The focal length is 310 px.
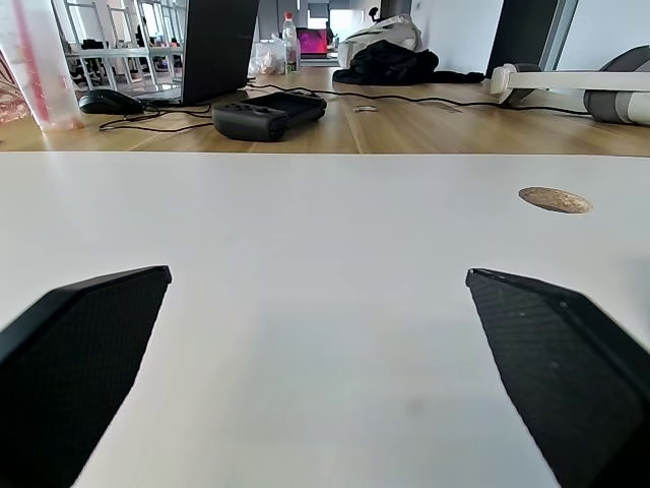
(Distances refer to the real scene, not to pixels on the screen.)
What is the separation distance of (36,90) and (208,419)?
0.565 meters

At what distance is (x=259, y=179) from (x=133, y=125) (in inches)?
13.13

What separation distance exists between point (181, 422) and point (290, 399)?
39mm

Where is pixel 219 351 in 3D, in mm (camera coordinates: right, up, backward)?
(-47, -40, -135)

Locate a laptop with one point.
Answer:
(219,46)

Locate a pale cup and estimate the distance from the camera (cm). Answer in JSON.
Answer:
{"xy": [36, 61], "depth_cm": 40.4}

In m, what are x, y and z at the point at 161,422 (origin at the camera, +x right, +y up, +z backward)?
(-0.058, -0.057, -0.109)

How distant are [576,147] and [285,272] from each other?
1.409 ft

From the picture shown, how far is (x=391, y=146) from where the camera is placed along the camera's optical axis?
1.323 feet

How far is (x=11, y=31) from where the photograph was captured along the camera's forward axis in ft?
1.211

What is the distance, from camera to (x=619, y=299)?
15.9 centimetres

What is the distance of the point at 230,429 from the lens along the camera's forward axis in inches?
4.19

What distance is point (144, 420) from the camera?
4.31 inches

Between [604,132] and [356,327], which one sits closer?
[356,327]

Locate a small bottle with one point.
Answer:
[290, 40]

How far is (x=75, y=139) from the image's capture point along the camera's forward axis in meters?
0.426

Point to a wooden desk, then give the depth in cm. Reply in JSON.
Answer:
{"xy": [406, 122], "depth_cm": 52.2}

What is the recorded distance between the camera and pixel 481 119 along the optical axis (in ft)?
1.752

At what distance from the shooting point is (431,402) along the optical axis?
0.114m

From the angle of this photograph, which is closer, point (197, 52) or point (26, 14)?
point (26, 14)

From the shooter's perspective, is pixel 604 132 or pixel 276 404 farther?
pixel 604 132
